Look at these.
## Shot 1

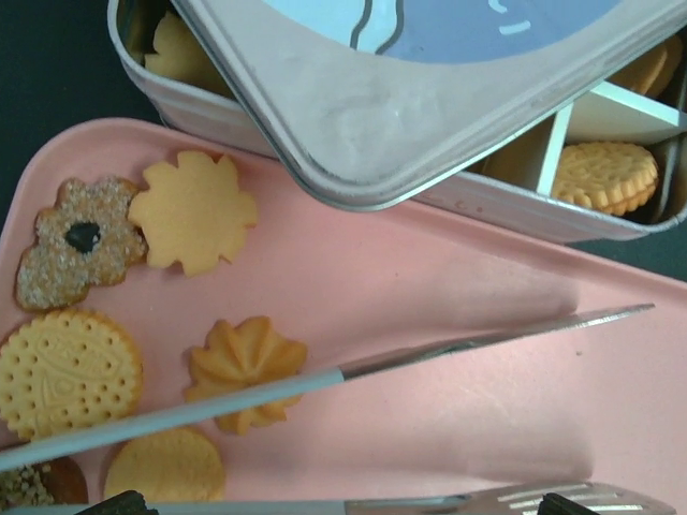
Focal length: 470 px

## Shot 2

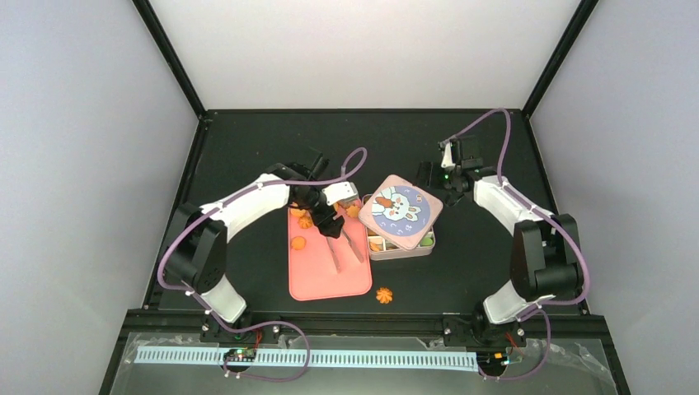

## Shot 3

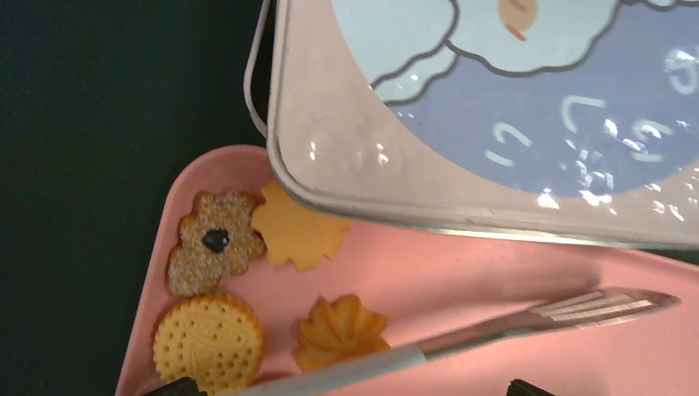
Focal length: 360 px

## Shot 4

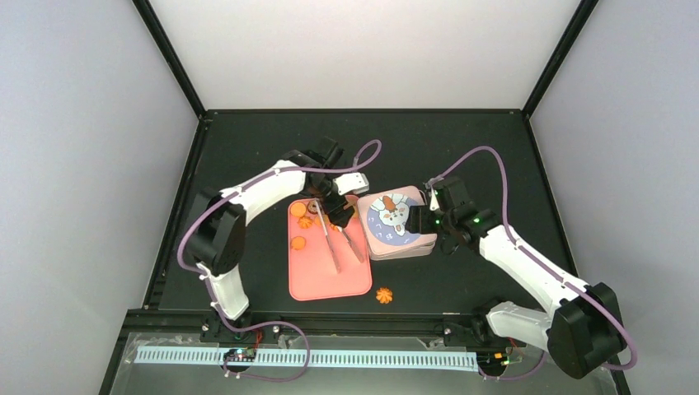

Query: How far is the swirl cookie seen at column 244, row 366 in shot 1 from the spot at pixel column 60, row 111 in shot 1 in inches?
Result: Straight line: 4.6 inches.
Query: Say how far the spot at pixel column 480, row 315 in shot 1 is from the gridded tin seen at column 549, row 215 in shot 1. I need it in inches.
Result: Close to 2.2 inches.
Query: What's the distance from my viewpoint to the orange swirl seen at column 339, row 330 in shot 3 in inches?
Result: About 6.5 inches.
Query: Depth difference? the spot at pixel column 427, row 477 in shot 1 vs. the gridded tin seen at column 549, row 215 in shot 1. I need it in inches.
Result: About 1.3 inches further away.
